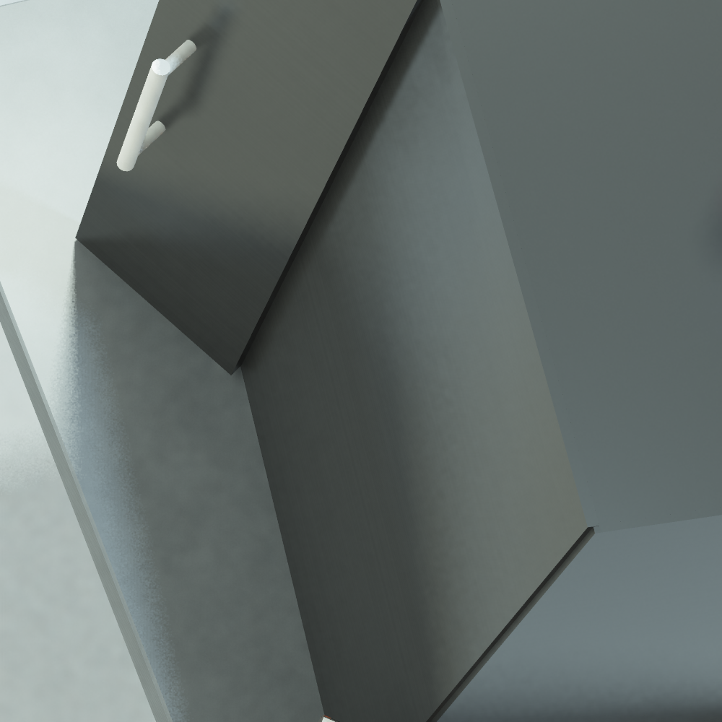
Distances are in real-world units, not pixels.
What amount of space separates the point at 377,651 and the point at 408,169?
1.041 feet

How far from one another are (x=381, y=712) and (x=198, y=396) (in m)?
0.288

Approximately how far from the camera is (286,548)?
198.6cm

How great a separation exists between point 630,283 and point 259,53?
0.987 ft

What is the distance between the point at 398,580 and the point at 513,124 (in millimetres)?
322

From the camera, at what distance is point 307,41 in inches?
67.12

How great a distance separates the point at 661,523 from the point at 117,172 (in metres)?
0.571

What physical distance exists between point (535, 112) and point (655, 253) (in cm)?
9.7

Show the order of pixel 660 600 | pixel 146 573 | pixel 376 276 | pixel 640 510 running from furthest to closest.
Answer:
1. pixel 146 573
2. pixel 376 276
3. pixel 660 600
4. pixel 640 510

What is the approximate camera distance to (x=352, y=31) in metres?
1.669

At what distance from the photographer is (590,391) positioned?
152.8 cm

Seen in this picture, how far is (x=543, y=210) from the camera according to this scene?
1.566 m

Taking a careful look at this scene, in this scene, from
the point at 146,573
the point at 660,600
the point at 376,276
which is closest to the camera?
the point at 660,600

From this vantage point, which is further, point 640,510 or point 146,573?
point 146,573

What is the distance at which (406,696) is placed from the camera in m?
1.791

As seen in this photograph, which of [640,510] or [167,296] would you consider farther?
[167,296]

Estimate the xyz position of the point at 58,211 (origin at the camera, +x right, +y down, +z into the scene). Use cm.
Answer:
(-20.3, -10.0, 205.5)

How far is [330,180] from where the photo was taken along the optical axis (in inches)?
70.70

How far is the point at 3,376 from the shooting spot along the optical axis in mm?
2831

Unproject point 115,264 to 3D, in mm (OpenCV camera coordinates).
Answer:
(-162, -64, 2034)

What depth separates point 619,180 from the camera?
1.584 m

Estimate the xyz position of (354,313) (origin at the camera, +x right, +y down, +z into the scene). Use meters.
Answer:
(-0.004, -0.028, 1.798)
